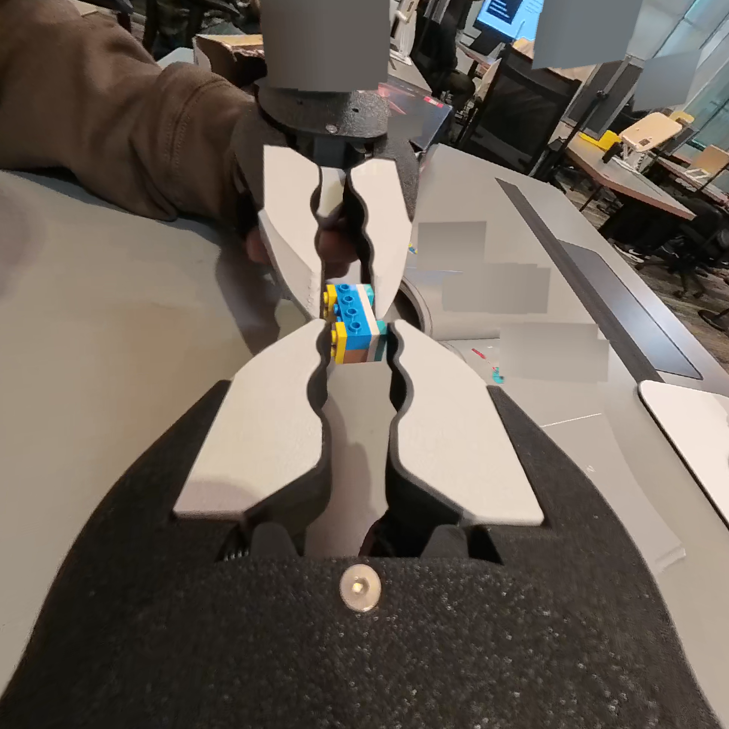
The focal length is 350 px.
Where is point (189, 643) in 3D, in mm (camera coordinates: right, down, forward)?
(-22, 35, 46)

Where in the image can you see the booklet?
(605,479)

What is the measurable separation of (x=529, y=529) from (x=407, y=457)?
2.5cm

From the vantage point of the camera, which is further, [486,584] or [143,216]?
[143,216]

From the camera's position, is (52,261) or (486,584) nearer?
(486,584)

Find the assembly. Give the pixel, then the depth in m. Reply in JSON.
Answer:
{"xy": [351, 324], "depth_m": 0.131}

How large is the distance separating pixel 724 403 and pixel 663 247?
14.116ft

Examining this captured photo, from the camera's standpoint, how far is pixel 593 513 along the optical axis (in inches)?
2.65

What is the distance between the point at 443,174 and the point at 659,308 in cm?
37.6

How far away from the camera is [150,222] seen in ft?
0.84

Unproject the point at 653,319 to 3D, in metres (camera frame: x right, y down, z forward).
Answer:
(0.387, -0.063, 0.466)

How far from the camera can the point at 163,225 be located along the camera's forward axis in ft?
0.85

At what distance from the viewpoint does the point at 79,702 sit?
0.04m

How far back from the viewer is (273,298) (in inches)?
9.92

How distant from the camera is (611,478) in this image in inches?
9.84

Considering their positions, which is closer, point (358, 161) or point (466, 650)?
point (466, 650)

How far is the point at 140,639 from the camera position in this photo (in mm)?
46

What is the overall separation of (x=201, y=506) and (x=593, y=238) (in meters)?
0.73

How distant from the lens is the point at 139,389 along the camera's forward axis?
18.0cm
